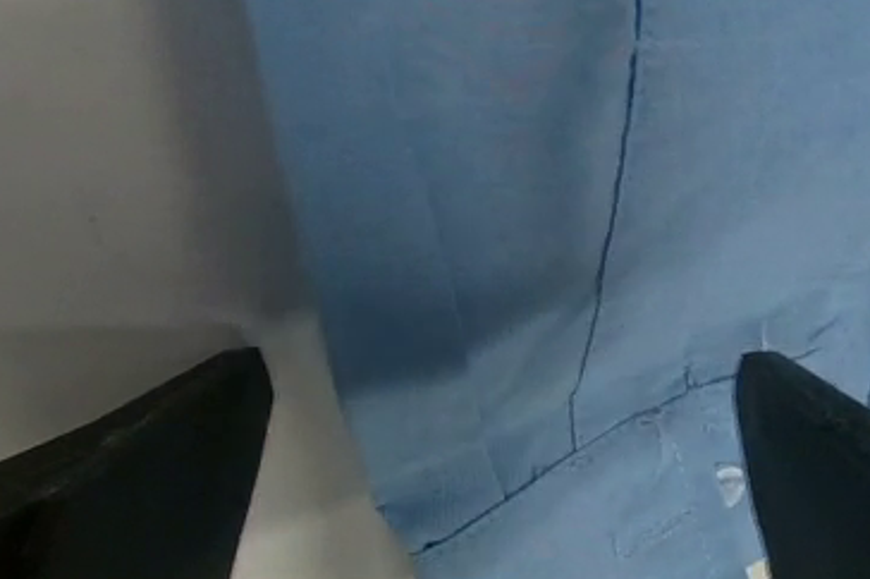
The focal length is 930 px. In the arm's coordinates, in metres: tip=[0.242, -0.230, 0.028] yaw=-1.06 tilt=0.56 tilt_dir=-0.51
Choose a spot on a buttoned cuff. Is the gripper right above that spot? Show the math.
Buttoned cuff: pixel (589, 515)
Spot straight below the gripper: (465, 320)
Offset right in the picture ≈ 0.028 m
Offset up in the picture ≈ -0.068 m
Picture right, in the arm's axes = (cos(yaw), sin(yaw)) = (cos(-1.06), sin(-1.06)) = (0.489, -0.872)
Picture up, in the arm's axes = (-sin(yaw), cos(yaw)) = (0.872, 0.489)
Move = offset right × picture right + offset up × picture up = 0.028 × (0.489, -0.872) + (-0.068) × (0.872, 0.489) = (-0.046, -0.058) m
Goal = tip + move = (0.242, -0.230) + (-0.046, -0.058) = (0.196, -0.288) m
Length of the move = √((-0.046)² + (-0.058)²) = 0.074 m
Lined up (within 0.02 m)? 0.074 ≥ 0.02, so no
